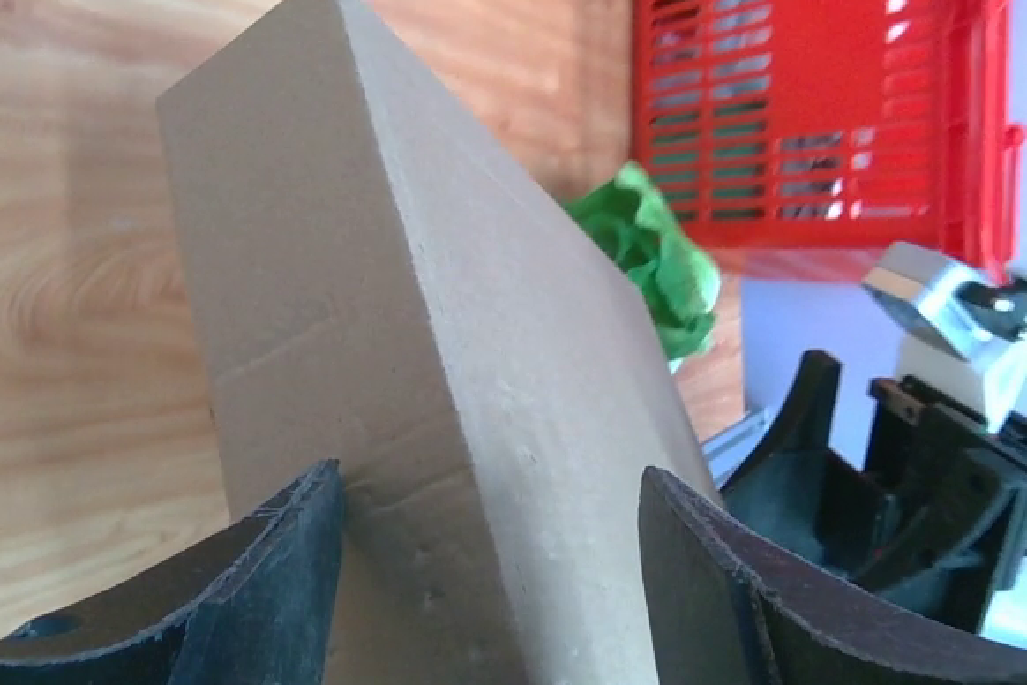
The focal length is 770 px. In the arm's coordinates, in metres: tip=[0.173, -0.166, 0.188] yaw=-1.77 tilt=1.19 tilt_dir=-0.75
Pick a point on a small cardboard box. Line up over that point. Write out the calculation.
Small cardboard box: pixel (427, 331)
Going straight down, the gripper lands at: (493, 476)
Offset right in the picture: about -0.006 m
Offset up in the picture: about 0.028 m
Picture right, in the arm's axes = (cos(yaw), sin(yaw)) = (cos(-1.77), sin(-1.77)) = (-0.198, -0.980)
Picture up, in the arm's axes = (-sin(yaw), cos(yaw)) = (0.980, -0.198)
Move = offset right * picture right + offset up * picture up = -0.006 * (-0.198, -0.980) + 0.028 * (0.980, -0.198) = (0.029, 0.000) m
New position = tip + move = (0.173, -0.166) + (0.029, 0.000) = (0.202, -0.166) m
Distance to move = sqrt(0.029^2 + 0.000^2) = 0.029 m
Lined up to begin with (within 0.02 m)? 0.029 >= 0.02, so no
